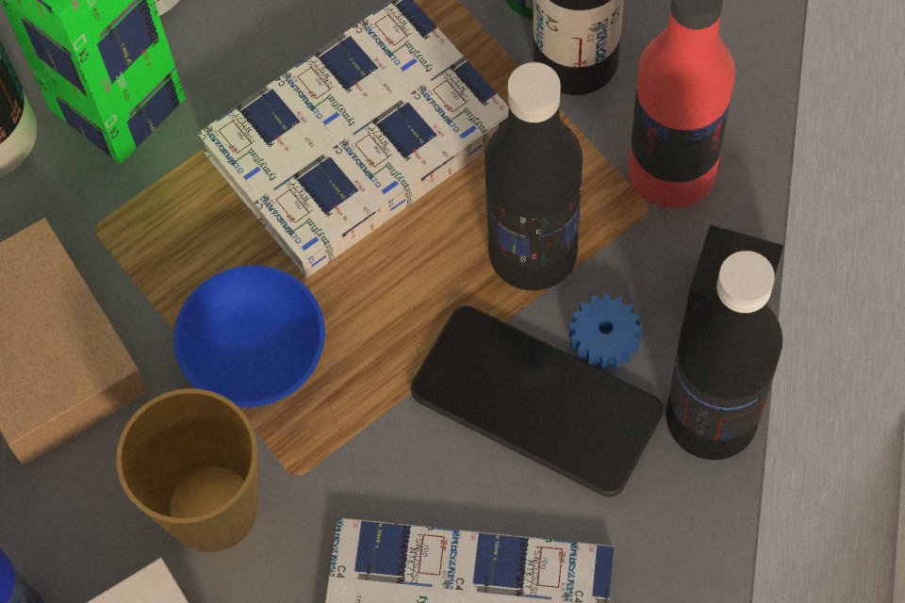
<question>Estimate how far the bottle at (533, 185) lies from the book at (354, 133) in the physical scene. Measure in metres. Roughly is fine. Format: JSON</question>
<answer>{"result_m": 0.2}</answer>
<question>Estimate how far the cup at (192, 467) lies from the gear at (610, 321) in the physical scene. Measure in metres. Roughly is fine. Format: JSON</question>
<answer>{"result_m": 0.3}</answer>
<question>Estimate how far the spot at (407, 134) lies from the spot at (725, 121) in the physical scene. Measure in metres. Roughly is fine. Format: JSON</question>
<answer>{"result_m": 0.2}</answer>
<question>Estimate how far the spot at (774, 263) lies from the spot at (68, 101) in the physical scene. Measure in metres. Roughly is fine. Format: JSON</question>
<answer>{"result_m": 0.5}</answer>
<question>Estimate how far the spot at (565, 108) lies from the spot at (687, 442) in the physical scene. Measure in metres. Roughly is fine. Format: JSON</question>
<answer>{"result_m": 0.3}</answer>
